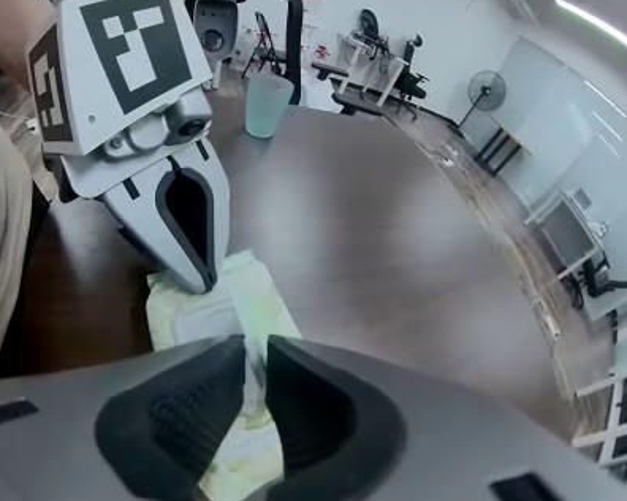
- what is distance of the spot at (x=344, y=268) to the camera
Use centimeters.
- ~30.6 cm
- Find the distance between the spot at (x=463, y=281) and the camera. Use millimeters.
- ~395 mm
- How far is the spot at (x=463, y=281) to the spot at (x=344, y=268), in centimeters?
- ~23.6 cm
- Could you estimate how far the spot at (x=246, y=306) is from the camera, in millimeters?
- ~175 mm
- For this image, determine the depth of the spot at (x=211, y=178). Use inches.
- ~6.4 in
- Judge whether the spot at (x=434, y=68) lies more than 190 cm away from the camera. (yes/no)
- yes
